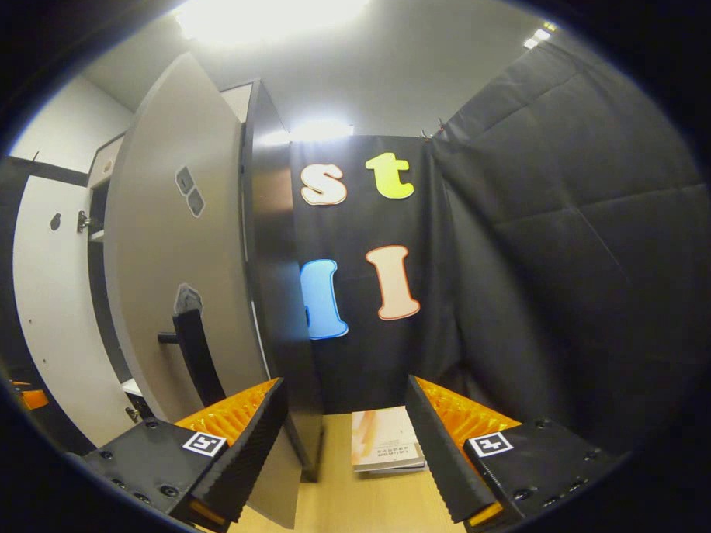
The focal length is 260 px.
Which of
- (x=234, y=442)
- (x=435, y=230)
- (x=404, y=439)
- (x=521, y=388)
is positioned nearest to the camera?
(x=234, y=442)

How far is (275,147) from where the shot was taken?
0.504 metres

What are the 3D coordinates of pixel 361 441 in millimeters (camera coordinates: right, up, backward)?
(19, -499, -477)

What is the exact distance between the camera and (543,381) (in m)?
0.487

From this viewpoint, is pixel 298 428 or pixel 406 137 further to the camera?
pixel 406 137

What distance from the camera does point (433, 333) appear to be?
95.9 cm

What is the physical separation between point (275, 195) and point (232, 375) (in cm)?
40.9

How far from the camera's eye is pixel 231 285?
0.288 m

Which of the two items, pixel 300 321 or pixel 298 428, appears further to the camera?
pixel 300 321

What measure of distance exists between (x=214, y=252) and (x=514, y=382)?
0.881m

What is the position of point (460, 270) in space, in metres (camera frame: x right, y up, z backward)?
(0.424, -0.015, -0.936)

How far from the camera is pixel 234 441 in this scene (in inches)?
2.54

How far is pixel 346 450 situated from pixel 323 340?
0.447 m

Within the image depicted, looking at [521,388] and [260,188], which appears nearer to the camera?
[260,188]

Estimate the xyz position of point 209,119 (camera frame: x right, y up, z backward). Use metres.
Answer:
(-0.185, 0.219, -0.225)

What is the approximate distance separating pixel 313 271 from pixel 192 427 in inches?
30.26

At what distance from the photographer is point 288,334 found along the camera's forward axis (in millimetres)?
451

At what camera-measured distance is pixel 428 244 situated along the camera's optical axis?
3.355 ft

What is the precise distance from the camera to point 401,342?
928 millimetres

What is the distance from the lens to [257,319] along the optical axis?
34.0 centimetres

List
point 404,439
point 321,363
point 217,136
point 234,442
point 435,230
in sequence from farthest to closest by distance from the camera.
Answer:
point 435,230 → point 321,363 → point 404,439 → point 217,136 → point 234,442

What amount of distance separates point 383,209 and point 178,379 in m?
0.979

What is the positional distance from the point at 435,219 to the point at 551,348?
0.751m
